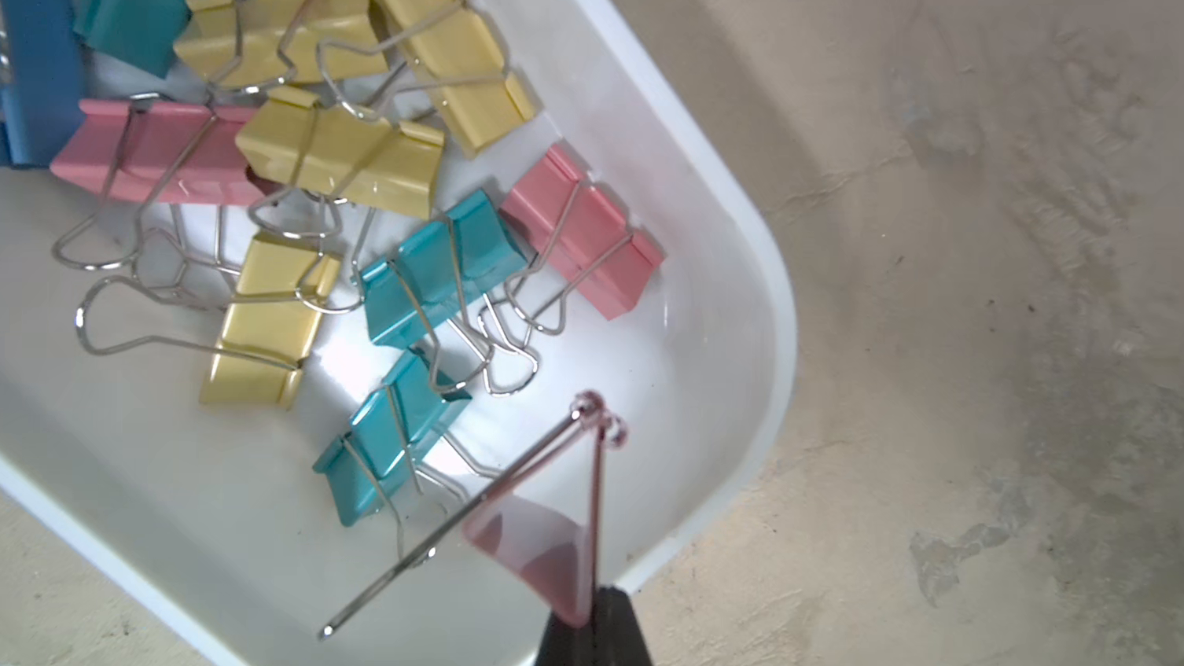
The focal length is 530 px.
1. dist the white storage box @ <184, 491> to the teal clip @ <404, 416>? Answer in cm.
6.0 centimetres
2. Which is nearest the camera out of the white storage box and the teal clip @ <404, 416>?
The white storage box
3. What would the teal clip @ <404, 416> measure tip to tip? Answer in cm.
4.7 centimetres
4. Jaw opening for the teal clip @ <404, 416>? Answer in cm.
2.5 centimetres
